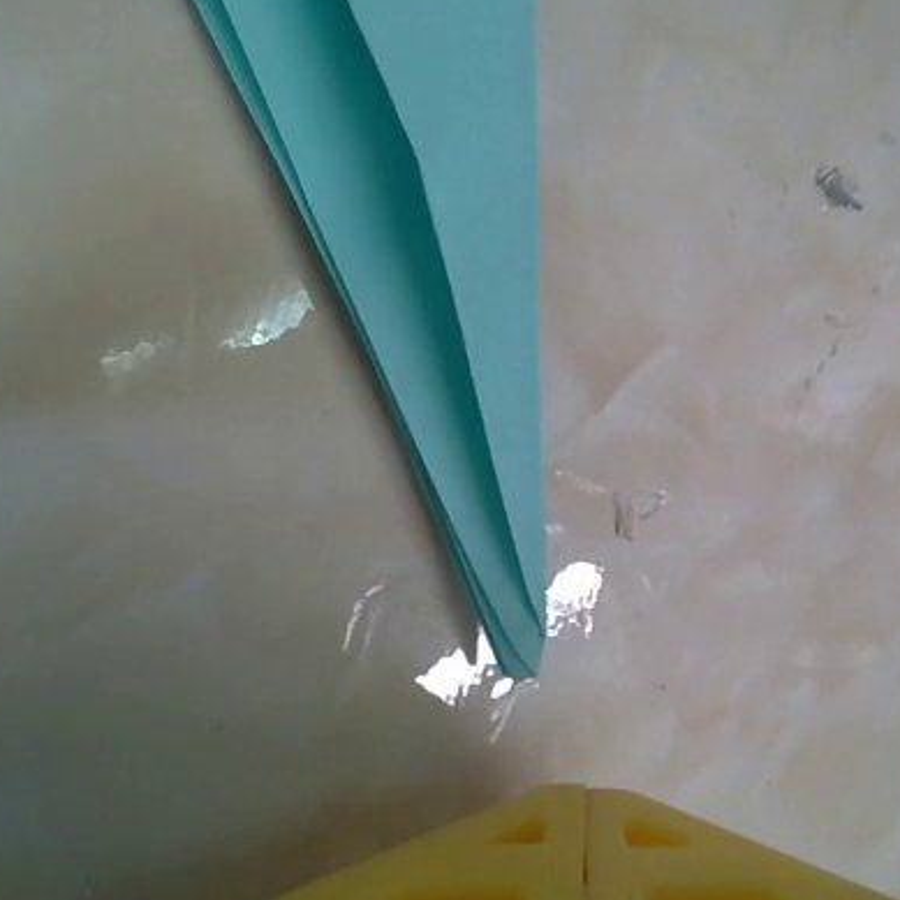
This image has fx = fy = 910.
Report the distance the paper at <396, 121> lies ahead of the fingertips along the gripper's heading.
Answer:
25mm.
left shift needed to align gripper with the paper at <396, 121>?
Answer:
Yes.
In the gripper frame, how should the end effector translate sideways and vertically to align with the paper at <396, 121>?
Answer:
19mm left and 66mm up.
